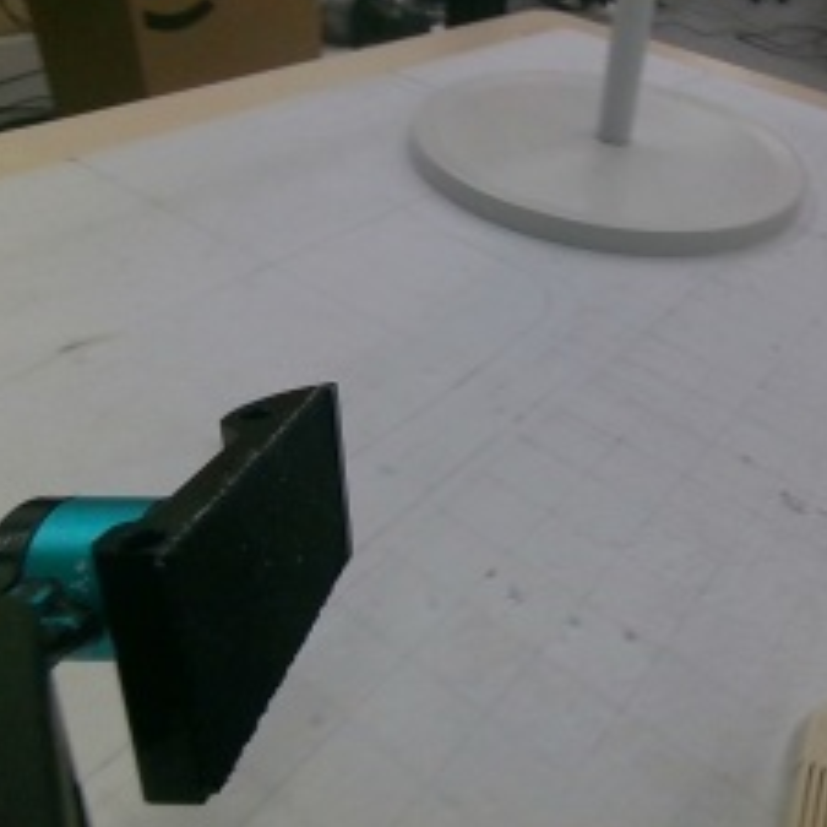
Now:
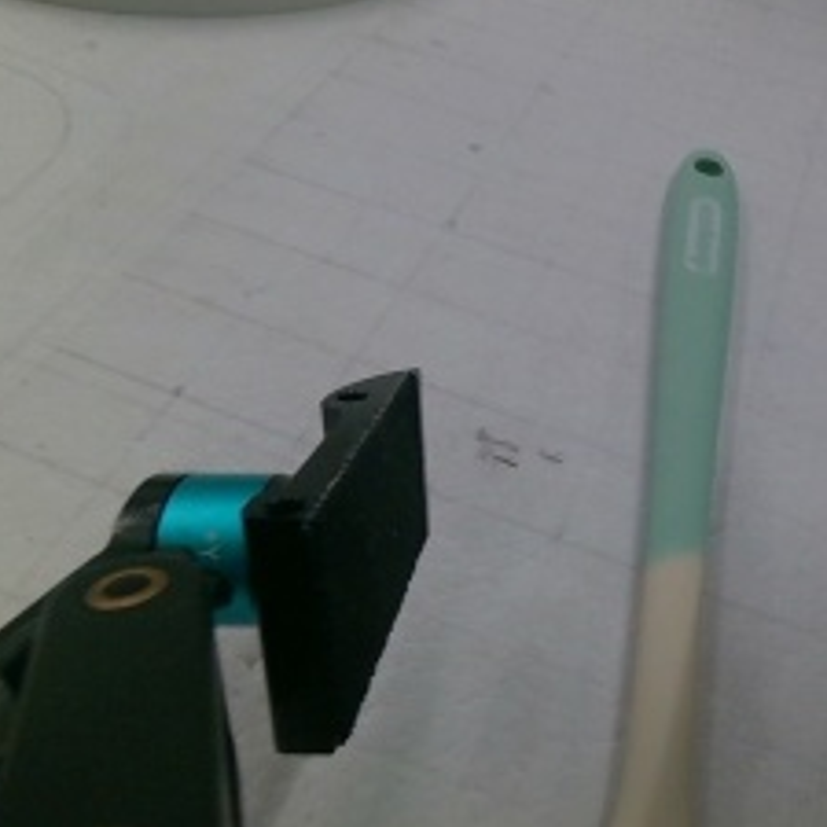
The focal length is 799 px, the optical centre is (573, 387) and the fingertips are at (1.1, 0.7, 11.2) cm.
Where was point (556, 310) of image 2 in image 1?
[826, 441]
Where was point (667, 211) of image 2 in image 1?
out of view
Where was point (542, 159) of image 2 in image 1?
[816, 360]
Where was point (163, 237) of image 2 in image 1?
[605, 364]
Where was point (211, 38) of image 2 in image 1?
[620, 265]
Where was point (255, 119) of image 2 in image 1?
[649, 312]
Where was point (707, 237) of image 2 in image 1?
out of view
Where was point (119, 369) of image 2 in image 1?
[590, 424]
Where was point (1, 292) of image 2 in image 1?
[527, 376]
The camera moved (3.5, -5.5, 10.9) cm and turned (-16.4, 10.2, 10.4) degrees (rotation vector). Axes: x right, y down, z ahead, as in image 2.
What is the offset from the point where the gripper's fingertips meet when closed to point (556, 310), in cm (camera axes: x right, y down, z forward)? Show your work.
Match in image 1: (826, 441)
Lens distortion: small
Without the rotation = (826, 441) rotated by (16.4, -10.2, -10.4) degrees = (666, 179)
Parallax in y = 179 - 310 = -131 px
Pixels from centre = 179 - 387 = -208 px
Depth = (focal length * move down - pixels from centre * move ahead) / parallax = (799 * (-5.5) - (-208) * 10.9) / (-131) = (-4394.5 - (-2267.2)) / (-131) = -2127.3 / (-131) = 16.2 cm
Right of the camera = (x - centre x) * depth / focal length = (556 - 573) * 16.2 / 799 = -0.3 cm
Down from the camera = (y - centre y) * depth / focal length = (310 - 387) * 16.2 / 799 = -1.6 cm
Offset = (right, down, depth) - fingertips = (-0.3, -1.6, 16.2) - (1.1, 0.7, 11.2) = (-1.4, -2.3, 5.0) cm
Between the fingers? no
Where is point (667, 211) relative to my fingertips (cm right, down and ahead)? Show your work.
Match in image 1: out of view, so can't triangulate
Estimated depth: about 17.8 cm
Right of the camera = (x - centre x) * depth / focal length = (667 - 573) * 17.8 / 799 = 2.1 cm
Down from the camera = (y - centre y) * depth / focal length = (211 - 387) * 17.8 / 799 = -3.9 cm
Offset = (right, down, depth) - fingertips = (2.1, -3.9, 17.8) - (1.1, 0.7, 11.2) = (1.0, -4.6, 6.6) cm
Between the fingers? no
